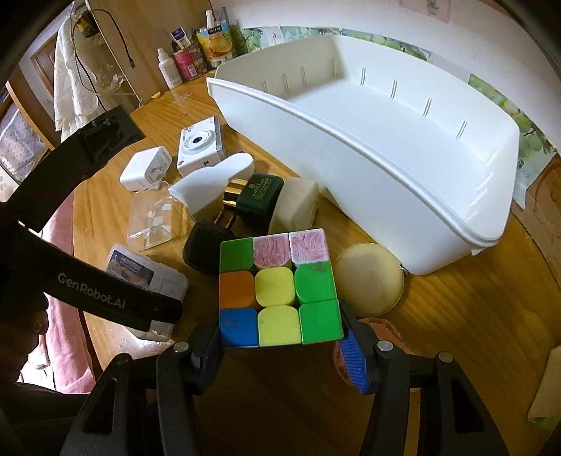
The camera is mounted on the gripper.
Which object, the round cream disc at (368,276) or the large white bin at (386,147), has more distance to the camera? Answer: The large white bin.
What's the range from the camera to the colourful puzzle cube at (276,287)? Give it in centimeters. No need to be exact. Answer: Around 10 centimeters.
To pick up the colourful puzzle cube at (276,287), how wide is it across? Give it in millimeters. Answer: Around 18 millimeters.
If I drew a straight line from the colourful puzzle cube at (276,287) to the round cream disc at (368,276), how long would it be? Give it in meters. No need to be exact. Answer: Around 0.07 meters.
